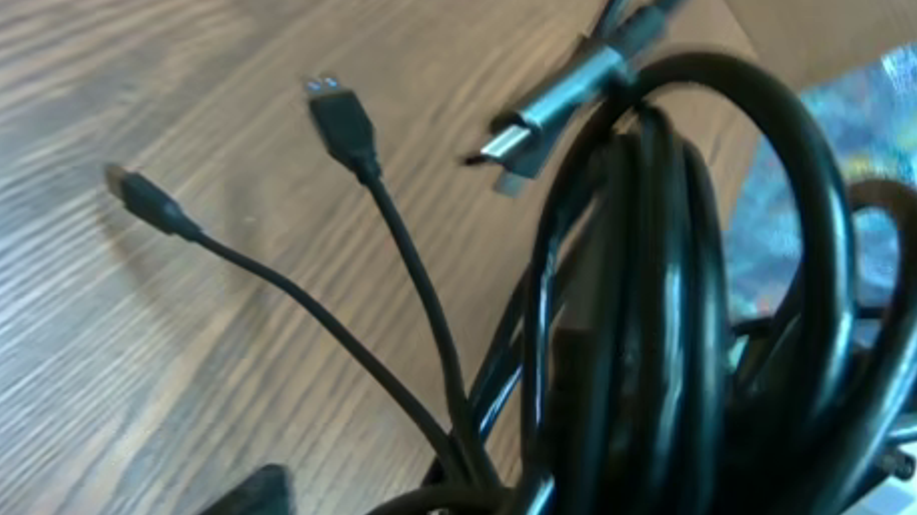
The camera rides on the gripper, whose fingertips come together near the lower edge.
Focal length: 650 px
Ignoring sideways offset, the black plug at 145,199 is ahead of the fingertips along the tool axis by 187 millimetres.
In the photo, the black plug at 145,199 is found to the left of the gripper.
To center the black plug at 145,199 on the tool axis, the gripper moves 142 millimetres left and 21 millimetres down.
